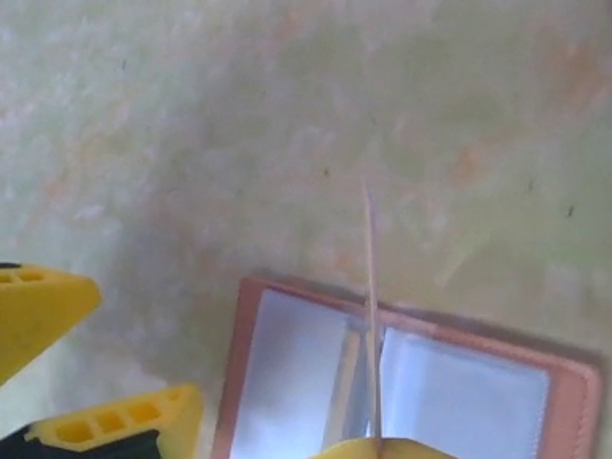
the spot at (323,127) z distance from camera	27.3cm
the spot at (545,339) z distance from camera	19.7cm
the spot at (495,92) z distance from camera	22.0cm
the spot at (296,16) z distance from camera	29.3cm
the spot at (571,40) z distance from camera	20.3cm
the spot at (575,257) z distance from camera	19.3cm
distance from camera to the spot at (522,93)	21.3cm
